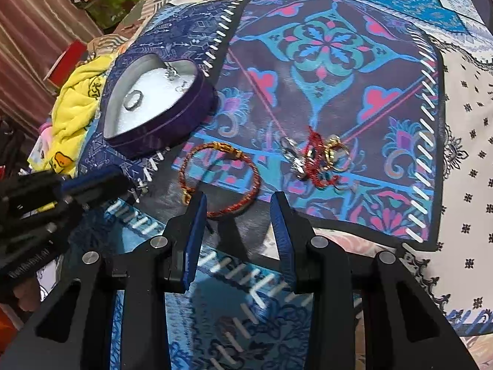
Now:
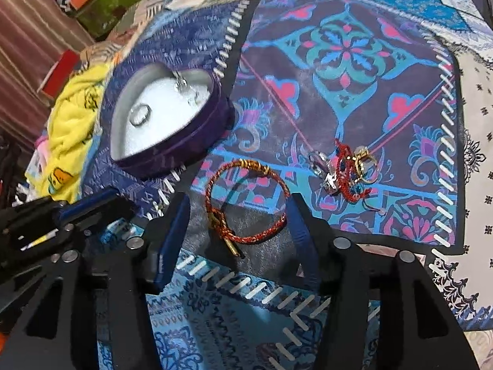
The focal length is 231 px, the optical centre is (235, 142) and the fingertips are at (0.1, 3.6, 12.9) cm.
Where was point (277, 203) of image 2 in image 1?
[247, 184]
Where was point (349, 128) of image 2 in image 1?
[323, 118]
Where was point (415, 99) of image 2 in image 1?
[392, 92]
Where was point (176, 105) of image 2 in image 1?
[164, 92]
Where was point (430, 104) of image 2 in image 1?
[409, 98]
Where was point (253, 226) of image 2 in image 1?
[224, 204]
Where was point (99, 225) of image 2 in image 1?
[97, 201]
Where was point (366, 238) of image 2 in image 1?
[331, 224]
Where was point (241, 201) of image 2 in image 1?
[215, 180]
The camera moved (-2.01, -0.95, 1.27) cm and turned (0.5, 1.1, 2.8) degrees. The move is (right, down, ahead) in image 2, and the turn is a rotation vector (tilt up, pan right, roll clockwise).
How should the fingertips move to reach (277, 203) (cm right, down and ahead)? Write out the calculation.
Same point in image 1: (247, 184)
Lens distortion: small
Without the rotation = (247, 184) rotated by (-0.5, -1.1, -2.8) degrees = (245, 186)
Parallax in x = 245 - 277 = -32 px
Pixels from centre = 245 - 235 = 10 px
Depth = (focal length * move right - pixels from centre * move ahead) / parallax = (231 * (-2.01) - 10 * 1.27) / (-32) = (-464.31 - 12.7) / (-32) = -477.01 / (-32) = 14.9 cm
Right of the camera ~ 2.8 cm
Down from the camera ~ 4.1 cm
Offset = (right, down, depth) - fingertips = (2.8, 4.1, 14.9) - (0.1, 3.6, 12.9) = (2.7, 0.5, 2.0) cm
Between the fingers? no
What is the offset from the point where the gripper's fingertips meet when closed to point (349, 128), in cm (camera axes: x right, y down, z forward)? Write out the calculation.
Same point in image 1: (323, 118)
Lens distortion: too large to triangulate
Estimated depth ~ 14.6 cm
Right of the camera ~ 7.9 cm
Down from the camera ~ -1.0 cm
Offset = (right, down, depth) - fingertips = (7.9, -1.0, 14.6) - (0.1, 3.6, 12.9) = (7.8, -4.6, 1.7) cm
Between the fingers? no
